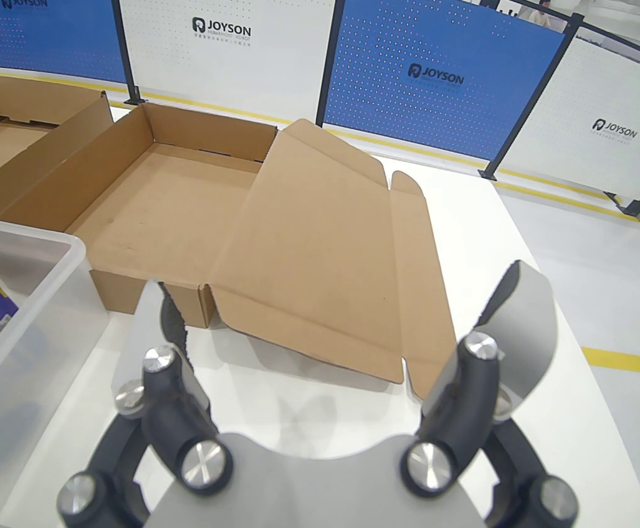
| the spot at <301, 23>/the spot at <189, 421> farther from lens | the spot at <301, 23> |
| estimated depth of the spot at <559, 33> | 1.7 m |
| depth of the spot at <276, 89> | 2.2 m |
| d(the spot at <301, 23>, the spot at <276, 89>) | 0.5 m |
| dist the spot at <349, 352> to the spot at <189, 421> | 0.2 m |
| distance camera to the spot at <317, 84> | 2.2 m |
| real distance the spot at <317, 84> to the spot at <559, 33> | 1.6 m |
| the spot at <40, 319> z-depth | 0.2 m |
